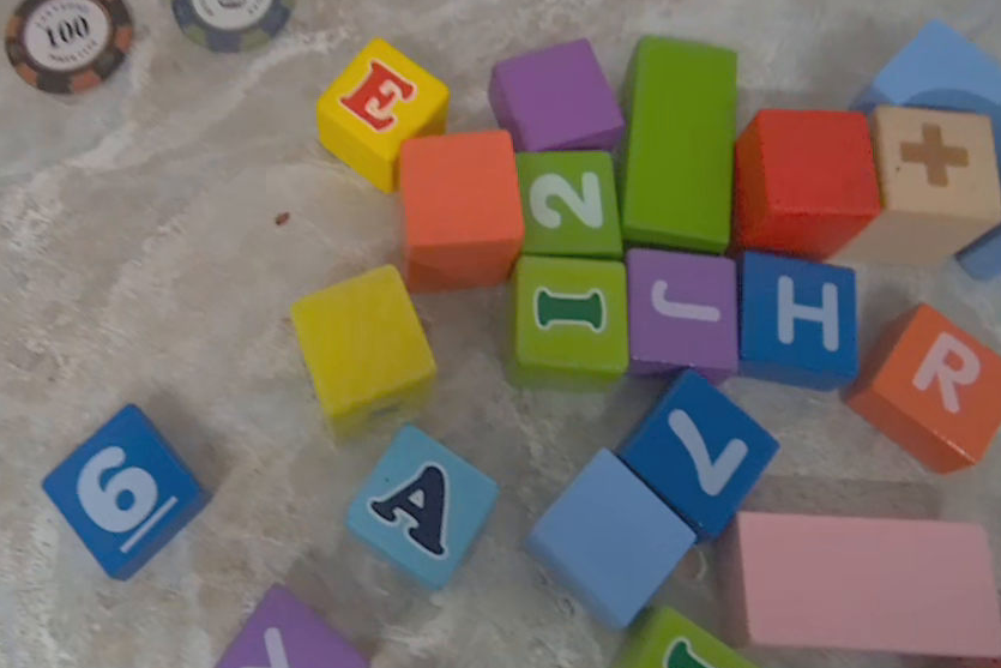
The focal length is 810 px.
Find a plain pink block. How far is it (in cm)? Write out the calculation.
Location: (879, 585)
Endpoints: (722, 577), (997, 590)
Apparent size = sqrt((997 - 722)**2 + (590 - 577)**2) = 275 px
Physical size ~ 6.6 cm
Distance = focal length * physical size / apparent size = 810 * 6.6 / 275 = 19.4 cm
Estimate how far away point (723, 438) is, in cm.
20.8
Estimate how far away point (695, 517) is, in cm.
20.2
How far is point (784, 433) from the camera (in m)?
0.224
